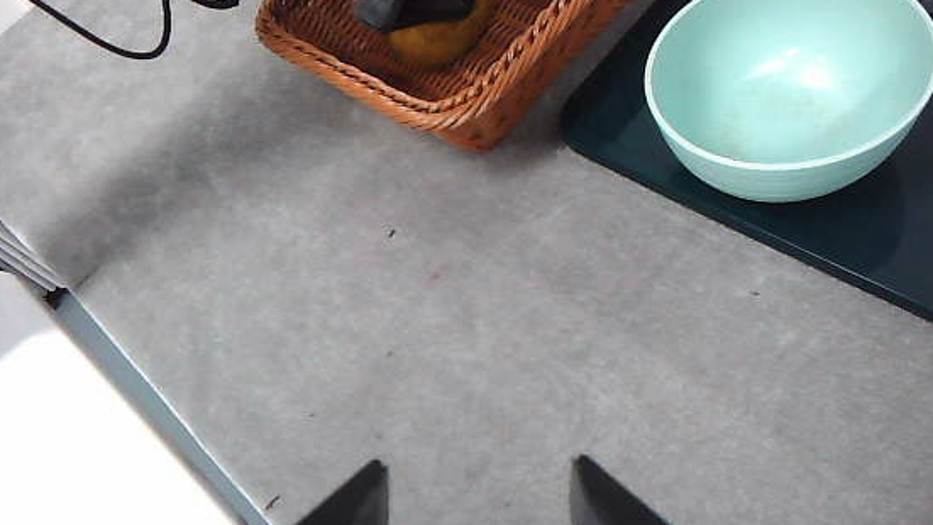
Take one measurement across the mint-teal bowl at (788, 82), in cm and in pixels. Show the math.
True size ≈ 11.8 cm
Opposite edges: (667, 143), (926, 13)
Size in the image = √((926 - 667)² + (143 - 13)²) = 290 px
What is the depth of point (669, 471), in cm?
32.2
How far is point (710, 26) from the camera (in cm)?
37.1
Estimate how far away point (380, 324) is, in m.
0.404
